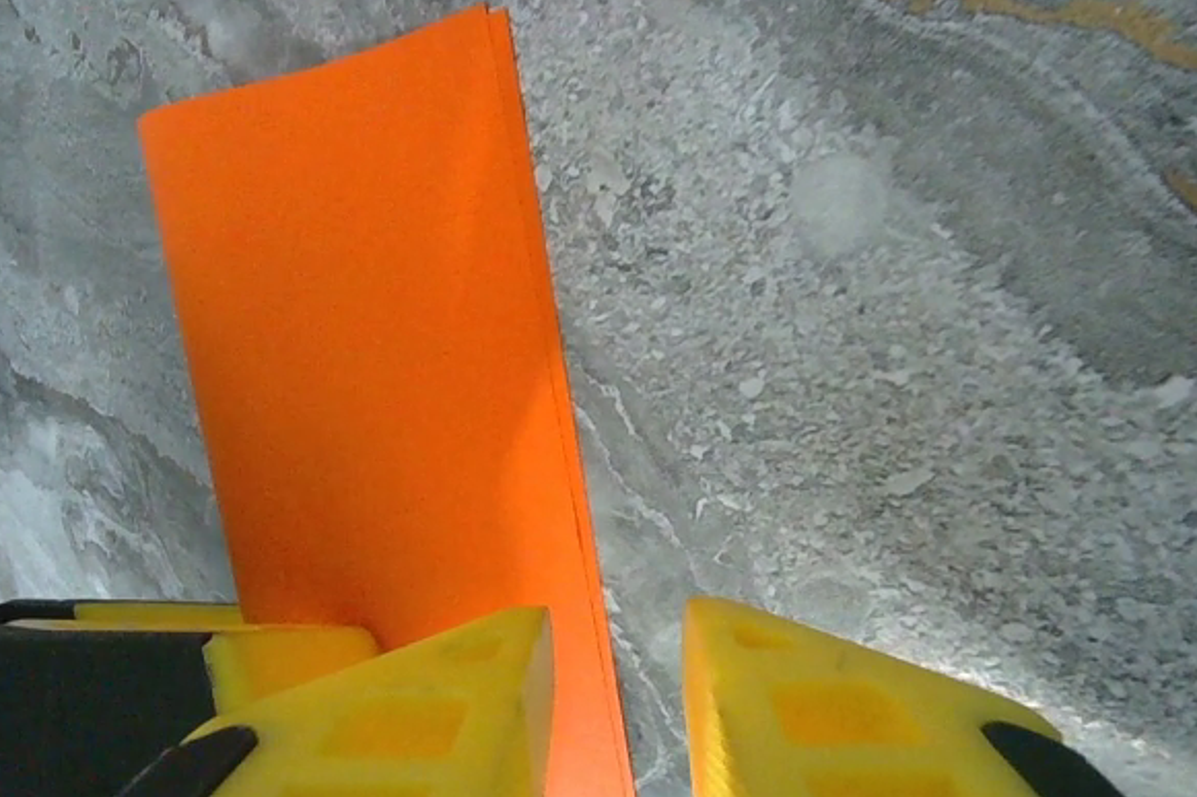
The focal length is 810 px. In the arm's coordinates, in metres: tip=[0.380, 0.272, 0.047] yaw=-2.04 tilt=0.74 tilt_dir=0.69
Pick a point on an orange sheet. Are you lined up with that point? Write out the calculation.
Orange sheet: pixel (349, 202)
Spot straight below the gripper: (743, 557)
Offset right in the picture ≈ -0.079 m
Offset up in the picture ≈ 0.051 m
Picture right, in the arm's axes = (cos(yaw), sin(yaw)) = (cos(-2.04), sin(-2.04)) = (-0.452, -0.892)
Picture up, in the arm's axes = (-sin(yaw), cos(yaw)) = (0.892, -0.452)
Move = offset right · picture right + offset up · picture up = -0.079 · (-0.452, -0.892) + 0.051 · (0.892, -0.452) = (0.081, 0.047) m
Target = tip + move = (0.380, 0.272) + (0.081, 0.047) = (0.461, 0.319) m
Distance to move = √(0.081² + 0.047²) = 0.094 m
Lined up (within 0.02 m)? 0.094 ≥ 0.02, so no
